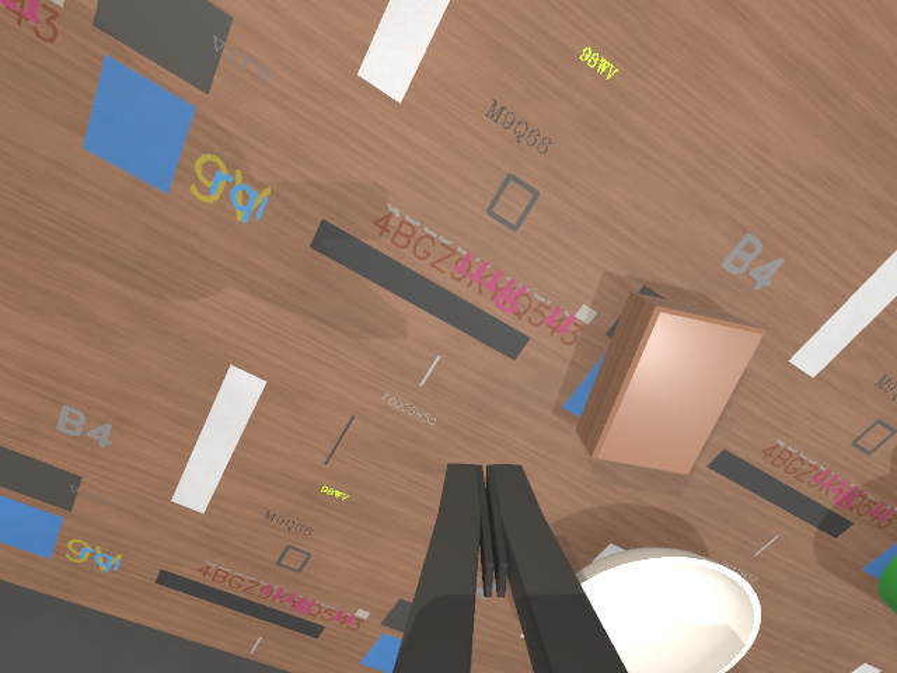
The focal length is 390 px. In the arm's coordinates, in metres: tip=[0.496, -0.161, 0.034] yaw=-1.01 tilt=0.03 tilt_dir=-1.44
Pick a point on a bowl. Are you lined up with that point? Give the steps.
Bowl: at (672, 610)
Where the gripper would land: (468, 377)
Offset right in the image: about 0.111 m
Offset up in the image: about -0.135 m
Image right, in the arm's axes = (cos(yaw), sin(yaw)) = (cos(-1.01), sin(-1.01)) = (0.532, -0.847)
Image up, in the arm's axes = (-sin(yaw), cos(yaw)) = (0.847, 0.532)
Move = offset right * image right + offset up * image up = 0.111 * (0.532, -0.847) + (-0.135) * (0.847, 0.532) = (-0.055, -0.166) m
Goal = tip + move = (0.496, -0.161) + (-0.055, -0.166) = (0.441, -0.327) m
Length of the move = sqrt((-0.055)^2 + (-0.166)^2) = 0.175 m
Lined up (within 0.02 m)? 0.175 >= 0.02, so no
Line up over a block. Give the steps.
Block: at (665, 383)
Where the gripper would land: (468, 377)
Offset right in the image: about 0.067 m
Offset up in the image: about 0.010 m
Image right, in the arm's axes = (cos(yaw), sin(yaw)) = (cos(-1.01), sin(-1.01)) = (0.532, -0.847)
Image up, in the arm's axes = (-sin(yaw), cos(yaw)) = (0.847, 0.532)
Move = offset right * image right + offset up * image up = 0.067 * (0.532, -0.847) + 0.010 * (0.847, 0.532) = (0.044, -0.051) m
Goal = tip + move = (0.496, -0.161) + (0.044, -0.051) = (0.540, -0.212) m
Length of the move = sqrt(0.044^2 + (-0.051)^2) = 0.067 m
Lined up already (within 0.02 m)? 0.067 >= 0.02, so no
